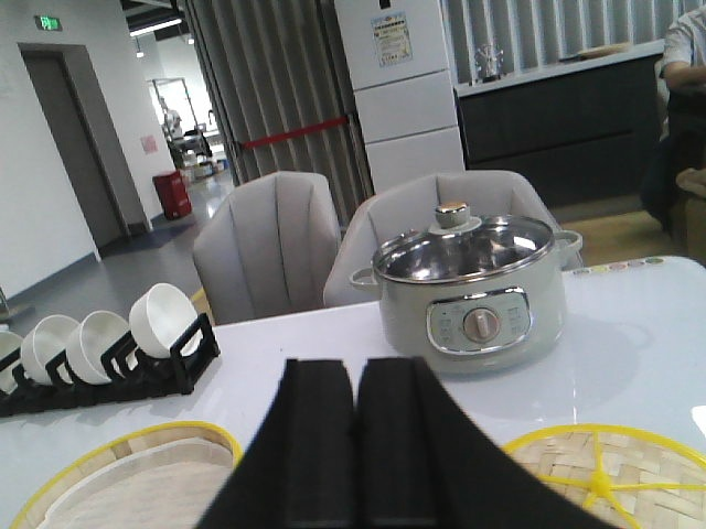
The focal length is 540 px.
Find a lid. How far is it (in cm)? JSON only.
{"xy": [464, 247], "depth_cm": 70.7}
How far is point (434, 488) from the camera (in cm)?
7.9
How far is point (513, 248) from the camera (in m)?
0.678
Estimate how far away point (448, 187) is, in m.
1.110
